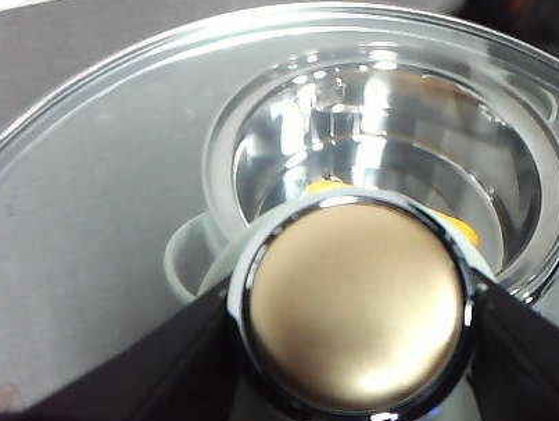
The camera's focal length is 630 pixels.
Camera-to-pixel (x=150, y=175) range, in m? 0.594m
Distance from camera: which is greater, pixel (x=556, y=174) or pixel (x=150, y=75)? Pixel (x=556, y=174)
At what distance from the camera does pixel (x=13, y=263) appear, in m? 0.543m
Find the distance between pixel (x=531, y=160) and pixel (x=556, y=174). Answer in m. 0.023m
What's the depth of pixel (x=212, y=31) in this frame, in m? 0.212m
Find the real distance, not the image one, between pixel (x=225, y=335) and pixel (x=13, y=263). Answer in m. 0.476m
